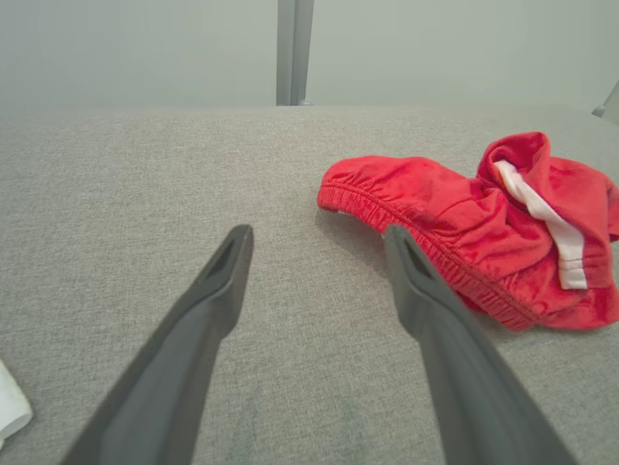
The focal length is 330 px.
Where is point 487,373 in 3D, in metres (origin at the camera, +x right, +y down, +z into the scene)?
(0.035, 0.028, 0.065)

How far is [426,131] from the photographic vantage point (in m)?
0.364

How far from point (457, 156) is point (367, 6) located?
374 millimetres

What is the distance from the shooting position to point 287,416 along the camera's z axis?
6.13 inches

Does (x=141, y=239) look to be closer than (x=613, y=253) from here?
Yes

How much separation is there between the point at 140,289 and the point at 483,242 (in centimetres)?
19.0

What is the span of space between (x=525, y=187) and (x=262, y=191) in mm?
175

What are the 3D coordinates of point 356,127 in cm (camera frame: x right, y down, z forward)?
(5.1, -11.3, 35.3)

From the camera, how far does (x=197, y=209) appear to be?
23.9 centimetres

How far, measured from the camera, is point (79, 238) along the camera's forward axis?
0.687ft

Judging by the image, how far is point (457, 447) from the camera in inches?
2.51

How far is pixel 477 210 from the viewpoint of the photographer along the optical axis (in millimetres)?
178

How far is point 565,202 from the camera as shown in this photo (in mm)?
173

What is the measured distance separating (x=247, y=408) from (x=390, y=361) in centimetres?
7.6

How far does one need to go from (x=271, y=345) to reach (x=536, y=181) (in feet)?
0.548

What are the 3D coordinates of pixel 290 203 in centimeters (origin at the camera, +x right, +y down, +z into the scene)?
(-1.4, -2.2, 25.2)

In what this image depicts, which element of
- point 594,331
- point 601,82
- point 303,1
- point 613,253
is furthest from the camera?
point 601,82

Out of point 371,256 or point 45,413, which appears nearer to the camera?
point 45,413

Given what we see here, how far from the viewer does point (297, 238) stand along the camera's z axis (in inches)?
8.97

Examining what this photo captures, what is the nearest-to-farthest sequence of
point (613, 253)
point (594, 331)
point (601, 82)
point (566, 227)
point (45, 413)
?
1. point (45, 413)
2. point (566, 227)
3. point (594, 331)
4. point (613, 253)
5. point (601, 82)

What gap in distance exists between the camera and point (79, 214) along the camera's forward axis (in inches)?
8.81

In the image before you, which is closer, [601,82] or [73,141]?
[73,141]

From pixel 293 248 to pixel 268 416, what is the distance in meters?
0.100
